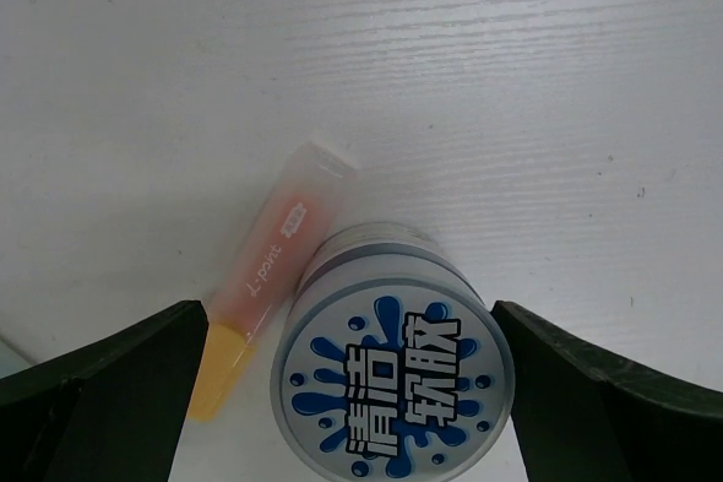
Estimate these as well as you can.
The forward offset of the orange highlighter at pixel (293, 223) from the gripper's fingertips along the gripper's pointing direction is 4.1 cm.
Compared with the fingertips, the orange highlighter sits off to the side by 2.1 cm to the left.
